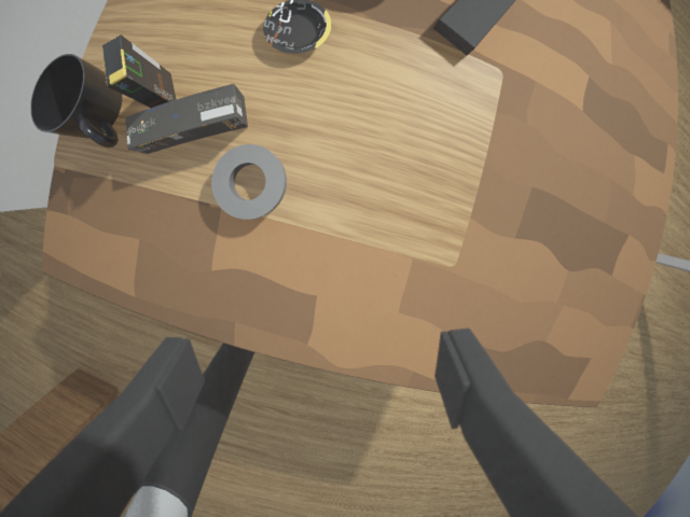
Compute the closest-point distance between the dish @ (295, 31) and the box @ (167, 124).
5.1 centimetres.
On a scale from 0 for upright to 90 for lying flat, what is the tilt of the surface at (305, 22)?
89°.
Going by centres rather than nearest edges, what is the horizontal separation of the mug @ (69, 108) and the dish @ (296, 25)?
22.1 centimetres.
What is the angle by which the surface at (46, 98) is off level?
89°.
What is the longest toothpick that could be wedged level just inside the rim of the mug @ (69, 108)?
7.1 centimetres.
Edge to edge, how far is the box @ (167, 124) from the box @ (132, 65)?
0.5 centimetres.
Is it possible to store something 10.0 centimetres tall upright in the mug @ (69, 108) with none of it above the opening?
No.
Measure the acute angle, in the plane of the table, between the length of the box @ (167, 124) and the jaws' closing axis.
7°.
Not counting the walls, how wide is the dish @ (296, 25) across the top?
5.3 centimetres.
